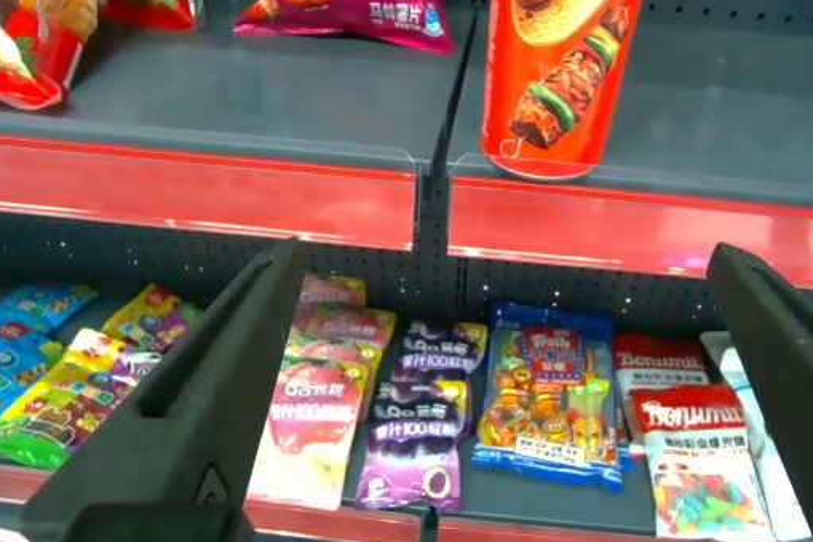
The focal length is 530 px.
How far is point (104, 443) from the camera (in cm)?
7.3
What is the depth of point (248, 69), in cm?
34.5
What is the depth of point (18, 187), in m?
0.274
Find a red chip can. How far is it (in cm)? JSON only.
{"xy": [561, 26], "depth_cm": 20.9}
